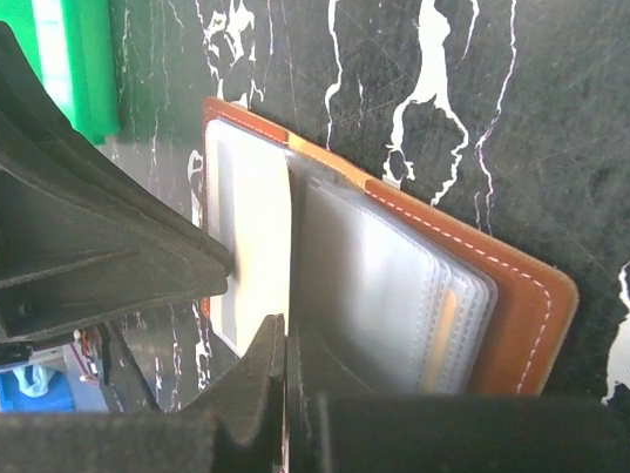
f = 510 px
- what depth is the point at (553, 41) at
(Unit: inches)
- 3.7 in
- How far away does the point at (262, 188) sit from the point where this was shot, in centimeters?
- 17.3 cm
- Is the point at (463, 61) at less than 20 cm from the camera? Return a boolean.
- true
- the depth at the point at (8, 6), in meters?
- 0.395 m
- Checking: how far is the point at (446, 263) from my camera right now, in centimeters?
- 11.2 cm
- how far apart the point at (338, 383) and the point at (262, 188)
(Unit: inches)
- 3.8 in
